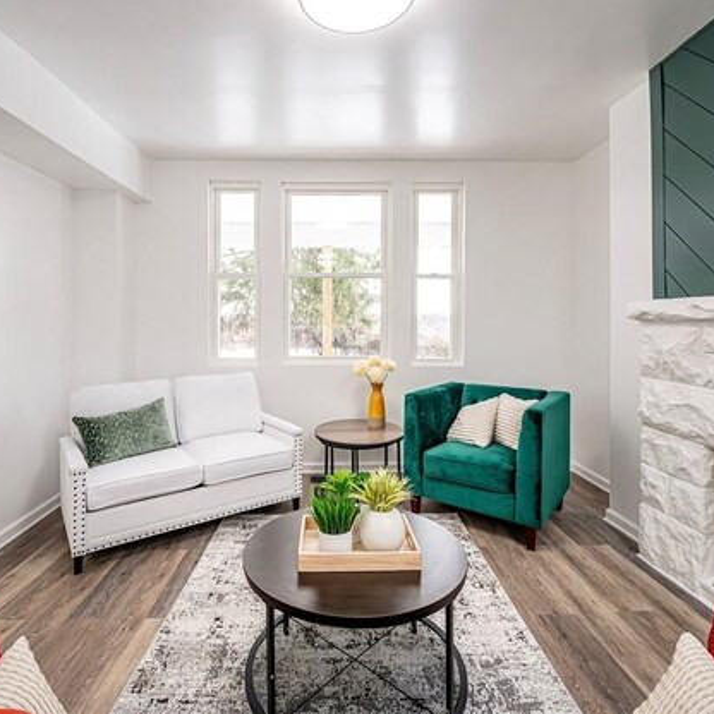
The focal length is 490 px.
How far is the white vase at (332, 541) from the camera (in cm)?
175.3
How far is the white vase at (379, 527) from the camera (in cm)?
176.8
